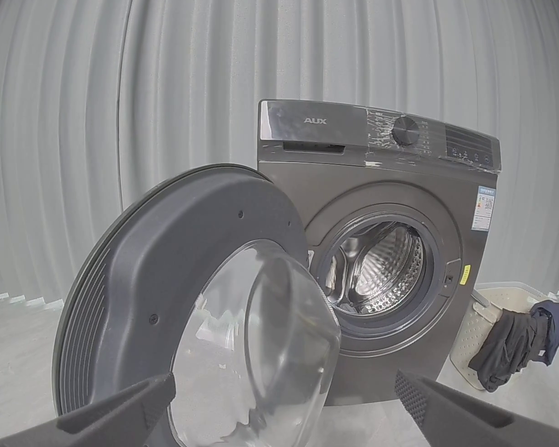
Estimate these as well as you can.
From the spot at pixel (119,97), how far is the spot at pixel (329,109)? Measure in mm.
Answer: 952 mm
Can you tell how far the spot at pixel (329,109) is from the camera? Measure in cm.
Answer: 45 cm
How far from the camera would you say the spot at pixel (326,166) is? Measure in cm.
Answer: 47 cm
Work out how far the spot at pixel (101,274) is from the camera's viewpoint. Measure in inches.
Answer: 5 in
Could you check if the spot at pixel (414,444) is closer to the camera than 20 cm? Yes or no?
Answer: no
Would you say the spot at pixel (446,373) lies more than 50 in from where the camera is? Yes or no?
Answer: no
